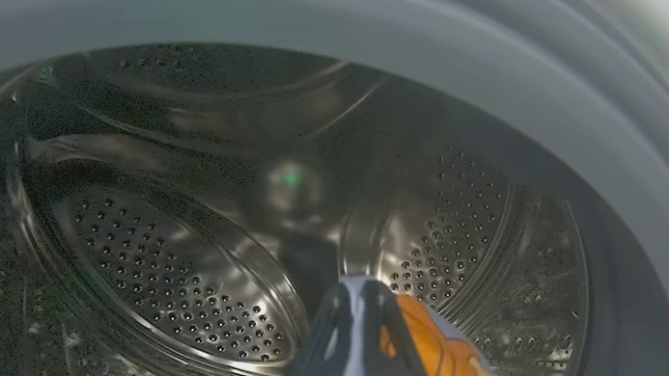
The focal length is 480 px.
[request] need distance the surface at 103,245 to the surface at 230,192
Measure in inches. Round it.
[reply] A straight line from the surface at 103,245 to the surface at 230,192 would be 4 in long.
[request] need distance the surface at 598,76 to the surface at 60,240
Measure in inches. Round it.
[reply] A straight line from the surface at 598,76 to the surface at 60,240 would be 16 in long.
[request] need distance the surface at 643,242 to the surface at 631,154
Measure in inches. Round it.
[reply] A straight line from the surface at 643,242 to the surface at 631,154 would be 1 in long.
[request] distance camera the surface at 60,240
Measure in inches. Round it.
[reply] From the lens, the surface at 60,240 is about 16 in away.
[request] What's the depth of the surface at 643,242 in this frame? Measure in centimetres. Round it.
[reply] The camera sees the surface at 643,242 at a depth of 10 cm.
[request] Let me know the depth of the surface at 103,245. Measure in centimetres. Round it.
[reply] The depth of the surface at 103,245 is 42 cm.
